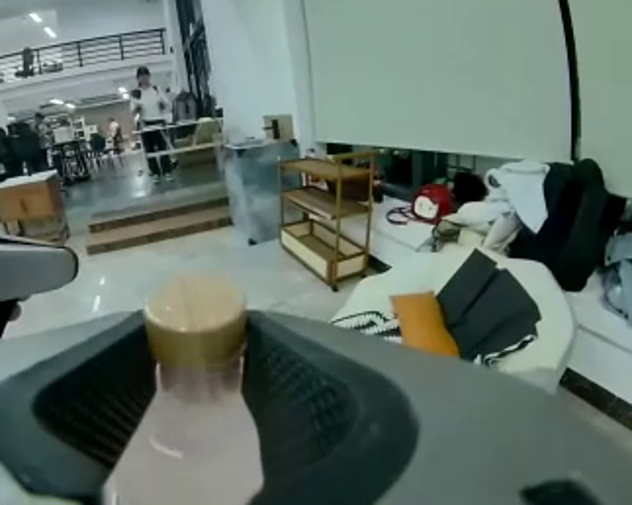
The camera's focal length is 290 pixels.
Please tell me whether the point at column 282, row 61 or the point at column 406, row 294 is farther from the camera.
the point at column 282, row 61
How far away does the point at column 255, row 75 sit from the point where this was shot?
The point at column 255, row 75 sits about 2.41 m away.
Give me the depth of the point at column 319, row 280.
Maybe 1.92 m.
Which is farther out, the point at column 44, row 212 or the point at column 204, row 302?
The point at column 44, row 212 lies farther out.
